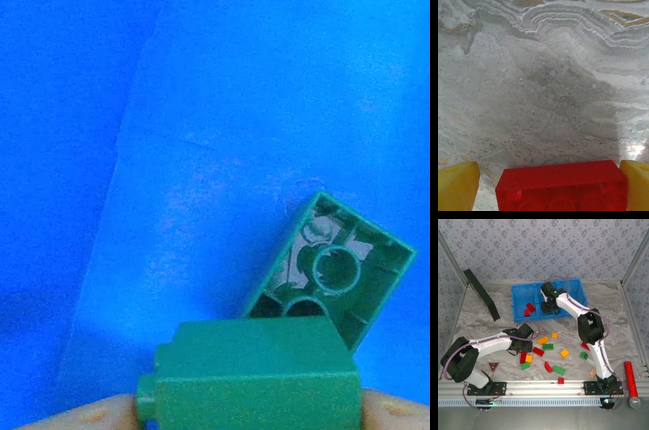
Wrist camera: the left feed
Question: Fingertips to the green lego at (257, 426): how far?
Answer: approx. 0.6in

